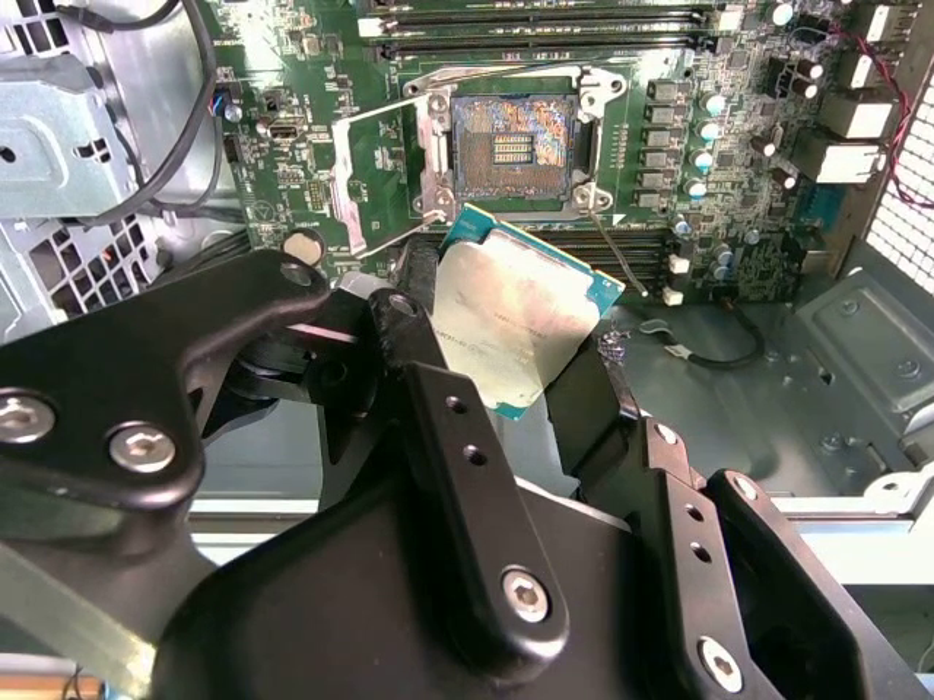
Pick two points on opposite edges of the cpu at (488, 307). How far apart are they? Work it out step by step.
True size ~ 4.0 cm
Edge pixels: (436, 278), (572, 355)
Size in the image = sqrt((572 - 436)**2 + (355 - 278)**2) = 156 px
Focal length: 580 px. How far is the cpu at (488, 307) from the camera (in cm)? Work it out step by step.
Distance = focal length * true size / size in the image = 580 * 4.0 / 156 = 14.9 cm
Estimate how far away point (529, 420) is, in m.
0.263
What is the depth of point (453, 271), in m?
0.136
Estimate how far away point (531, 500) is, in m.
0.087
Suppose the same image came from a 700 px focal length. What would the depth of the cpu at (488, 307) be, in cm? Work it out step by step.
Distance = focal length * true size / size in the image = 700 * 4.0 / 156 = 17.9 cm
